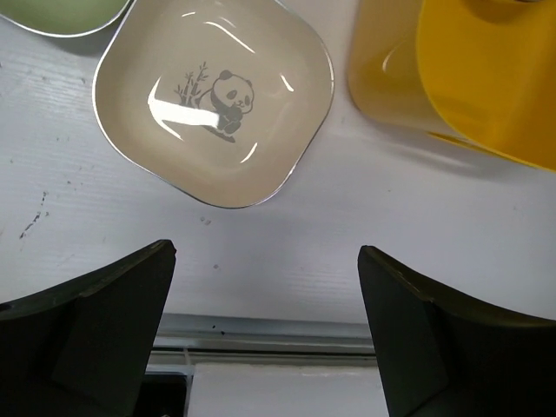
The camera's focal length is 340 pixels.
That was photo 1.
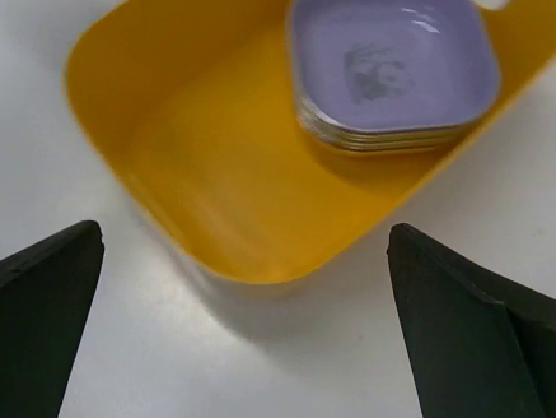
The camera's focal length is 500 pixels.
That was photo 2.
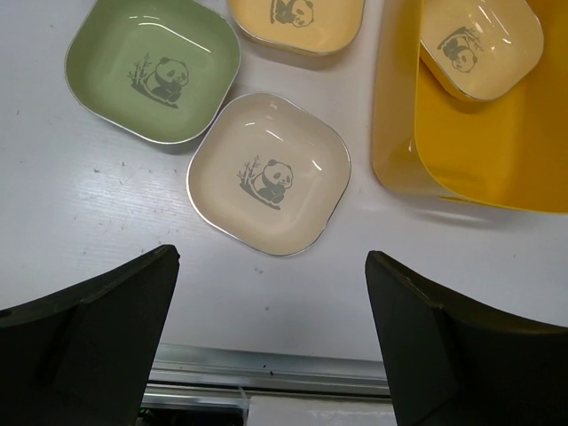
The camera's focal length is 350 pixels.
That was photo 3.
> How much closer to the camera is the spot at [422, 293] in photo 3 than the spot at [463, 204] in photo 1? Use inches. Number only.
9.4
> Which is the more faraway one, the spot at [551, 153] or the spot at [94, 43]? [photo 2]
spot at [551, 153]
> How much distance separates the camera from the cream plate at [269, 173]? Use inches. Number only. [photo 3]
14.5
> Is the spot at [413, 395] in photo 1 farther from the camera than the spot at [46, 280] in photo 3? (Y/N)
N
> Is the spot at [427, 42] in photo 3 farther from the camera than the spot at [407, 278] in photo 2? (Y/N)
Y
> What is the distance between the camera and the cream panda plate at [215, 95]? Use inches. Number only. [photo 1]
10.2
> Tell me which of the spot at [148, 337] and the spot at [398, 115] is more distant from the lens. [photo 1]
spot at [398, 115]
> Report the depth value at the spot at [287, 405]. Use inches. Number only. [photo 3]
13.8
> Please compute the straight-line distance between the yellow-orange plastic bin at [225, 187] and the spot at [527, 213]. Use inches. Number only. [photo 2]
9.2
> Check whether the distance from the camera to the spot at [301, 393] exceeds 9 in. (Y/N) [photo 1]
Y
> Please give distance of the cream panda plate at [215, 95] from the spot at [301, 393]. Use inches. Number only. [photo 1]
11.0
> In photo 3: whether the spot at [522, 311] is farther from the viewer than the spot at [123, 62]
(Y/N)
Y
